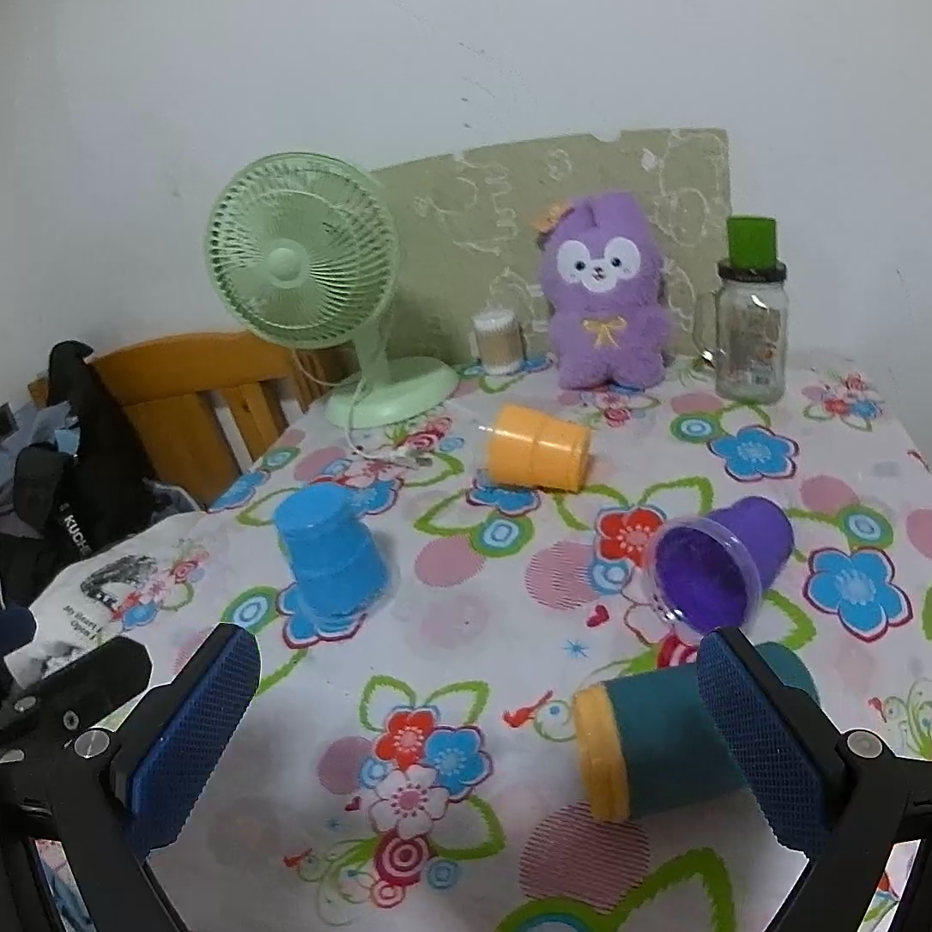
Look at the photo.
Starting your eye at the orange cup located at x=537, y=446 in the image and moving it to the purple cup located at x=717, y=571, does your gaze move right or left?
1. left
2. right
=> 2
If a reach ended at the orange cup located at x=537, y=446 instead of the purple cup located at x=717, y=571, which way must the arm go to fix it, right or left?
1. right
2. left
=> 1
